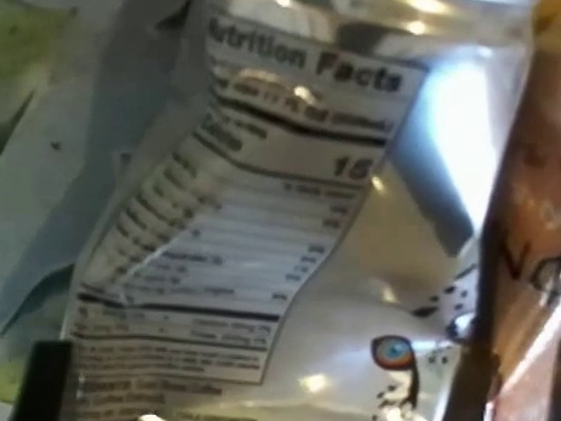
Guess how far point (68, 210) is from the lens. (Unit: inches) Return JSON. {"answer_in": 7.2}
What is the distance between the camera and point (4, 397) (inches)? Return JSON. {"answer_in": 7.5}
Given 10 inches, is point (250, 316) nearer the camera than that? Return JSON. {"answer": true}
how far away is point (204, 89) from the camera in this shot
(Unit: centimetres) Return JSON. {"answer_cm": 15.0}
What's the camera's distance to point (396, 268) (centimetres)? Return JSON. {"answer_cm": 16.5}
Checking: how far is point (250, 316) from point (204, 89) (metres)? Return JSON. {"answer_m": 0.042}
